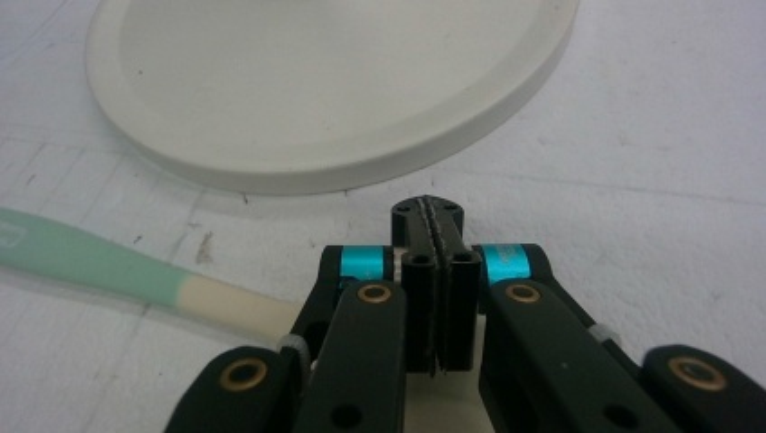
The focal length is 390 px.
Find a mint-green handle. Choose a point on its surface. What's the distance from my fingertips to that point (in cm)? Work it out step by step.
Where the fingertips would meet: at (414, 238), depth ≈ 11.2 cm
Mint-green handle: at (49, 248), depth ≈ 12.8 cm
Ahead = object depth - fingertip depth = 12.8 - 11.2 = 1.6 cm
Right of the fingertips ≈ -11.8 cm
Down from the fingertips ≈ 0.4 cm
Total distance = √(ahead² + right² + down²) = √(1.6² + (-11.8)² + 0.4²) = 11.9 cm
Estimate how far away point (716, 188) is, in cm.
11.3
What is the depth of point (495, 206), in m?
0.119
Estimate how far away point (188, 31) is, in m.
0.164
